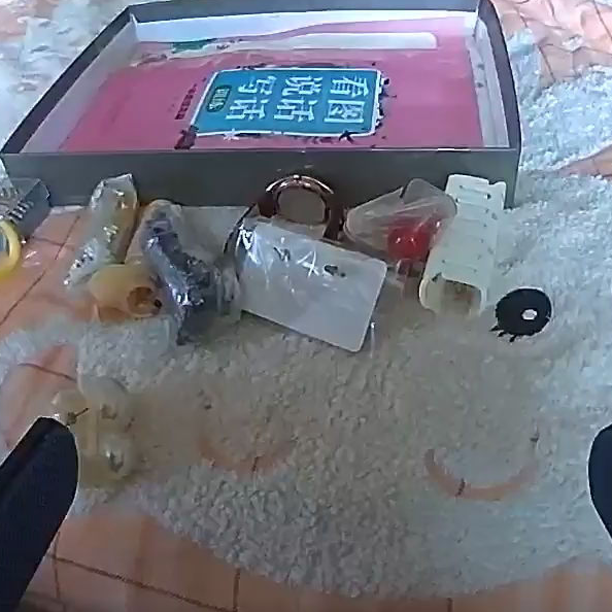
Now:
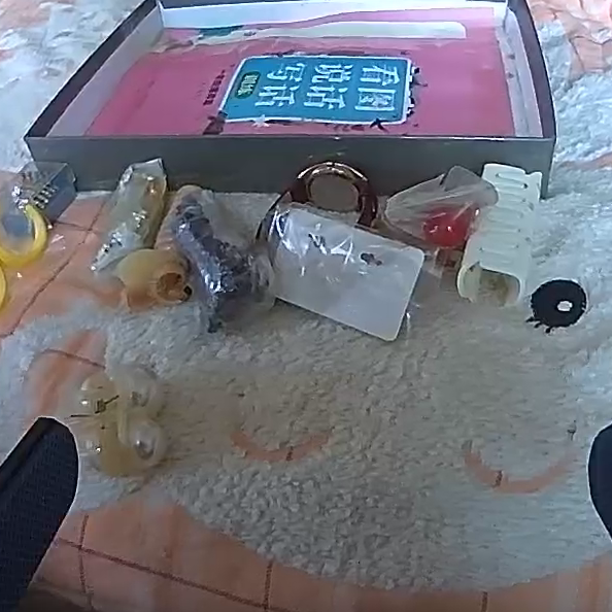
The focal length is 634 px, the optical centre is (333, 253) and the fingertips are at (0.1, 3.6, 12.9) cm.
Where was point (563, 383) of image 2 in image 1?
[526, 392]
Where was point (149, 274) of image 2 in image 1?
[121, 288]
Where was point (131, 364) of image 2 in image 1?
[102, 377]
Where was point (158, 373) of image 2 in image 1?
[127, 386]
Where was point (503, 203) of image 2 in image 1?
[465, 214]
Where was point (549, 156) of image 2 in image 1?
[515, 165]
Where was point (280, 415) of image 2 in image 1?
[246, 427]
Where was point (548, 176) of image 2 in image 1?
[514, 186]
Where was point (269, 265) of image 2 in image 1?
[235, 278]
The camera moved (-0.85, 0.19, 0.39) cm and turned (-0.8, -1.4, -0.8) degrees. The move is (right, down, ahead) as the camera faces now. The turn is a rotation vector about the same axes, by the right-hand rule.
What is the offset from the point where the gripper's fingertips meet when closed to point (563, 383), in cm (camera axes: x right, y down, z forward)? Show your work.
Match in image 1: (526, 392)
Lens distortion: too large to triangulate
Depth by eye ~ 23.3 cm
Right of the camera ~ 9.0 cm
Down from the camera ~ 5.1 cm
From the fingertips = (right, down, depth) - fingertips = (9.0, 5.1, 23.3) - (0.1, 3.6, 12.9) = (8.9, 1.5, 10.4) cm
Between the fingers? no
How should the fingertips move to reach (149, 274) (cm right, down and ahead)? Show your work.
Match in image 1: (121, 288)
Lens distortion: too large to triangulate
Depth by eye ~ 28.3 cm
Right of the camera ~ -8.5 cm
Down from the camera ~ 1.0 cm
From the fingertips = (right, down, depth) - fingertips = (-8.5, 1.0, 28.3) - (0.1, 3.6, 12.9) = (-8.6, -2.6, 15.4) cm
Between the fingers? no
